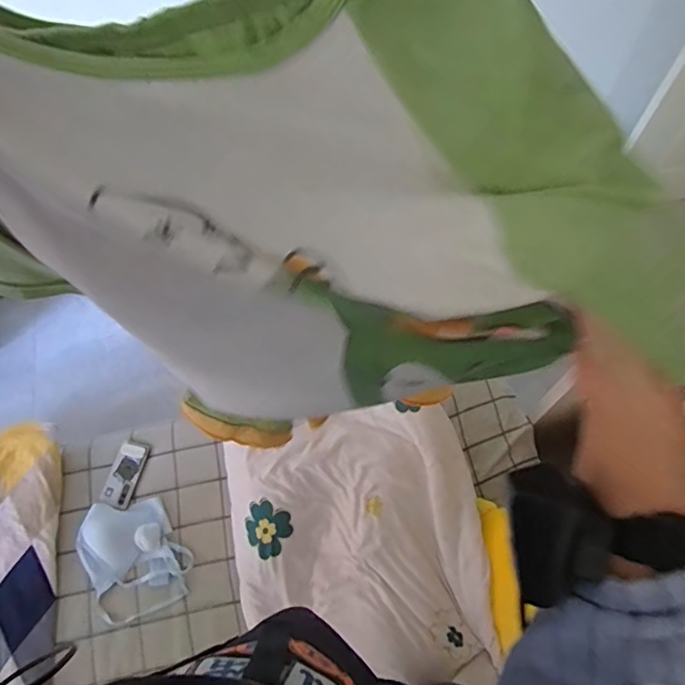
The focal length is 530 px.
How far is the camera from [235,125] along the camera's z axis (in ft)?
1.008

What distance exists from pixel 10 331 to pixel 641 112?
2459 millimetres

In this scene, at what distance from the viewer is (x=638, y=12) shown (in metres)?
1.633

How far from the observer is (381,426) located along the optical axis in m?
1.217

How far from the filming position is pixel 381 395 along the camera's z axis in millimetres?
389

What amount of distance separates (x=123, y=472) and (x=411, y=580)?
75.1 cm

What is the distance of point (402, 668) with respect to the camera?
111.2cm

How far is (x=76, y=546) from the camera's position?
1242 millimetres

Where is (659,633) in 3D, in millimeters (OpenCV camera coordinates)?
(147, 135, 245)

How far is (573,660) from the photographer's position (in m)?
0.265

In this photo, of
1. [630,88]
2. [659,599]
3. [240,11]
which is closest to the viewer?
[659,599]

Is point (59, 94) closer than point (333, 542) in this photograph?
Yes

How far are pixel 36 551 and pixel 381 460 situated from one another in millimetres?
814

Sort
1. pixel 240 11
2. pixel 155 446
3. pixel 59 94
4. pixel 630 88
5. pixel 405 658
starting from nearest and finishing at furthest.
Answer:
pixel 240 11 < pixel 59 94 < pixel 405 658 < pixel 155 446 < pixel 630 88

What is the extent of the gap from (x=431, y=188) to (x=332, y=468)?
3.244 ft

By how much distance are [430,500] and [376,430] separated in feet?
0.638

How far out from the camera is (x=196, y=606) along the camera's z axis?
1.207 metres

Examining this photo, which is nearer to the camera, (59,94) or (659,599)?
(659,599)

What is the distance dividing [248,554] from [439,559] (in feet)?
1.408

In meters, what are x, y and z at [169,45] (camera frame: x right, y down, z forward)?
(-0.094, -0.162, 0.289)

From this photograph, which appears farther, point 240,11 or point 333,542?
point 333,542

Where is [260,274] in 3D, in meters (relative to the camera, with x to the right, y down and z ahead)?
(-0.048, -0.040, 0.309)

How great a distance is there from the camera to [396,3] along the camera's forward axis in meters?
0.266
